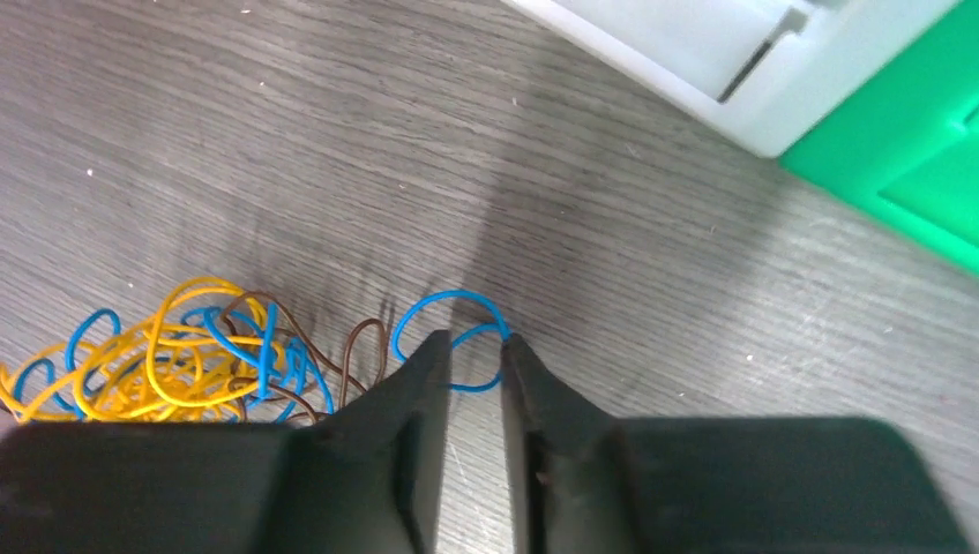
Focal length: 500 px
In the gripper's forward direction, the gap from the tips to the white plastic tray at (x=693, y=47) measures 1.0 centimetres.
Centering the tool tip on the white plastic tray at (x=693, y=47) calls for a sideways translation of 4.2 centimetres to the right.
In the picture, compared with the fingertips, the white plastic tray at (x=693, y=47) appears higher.
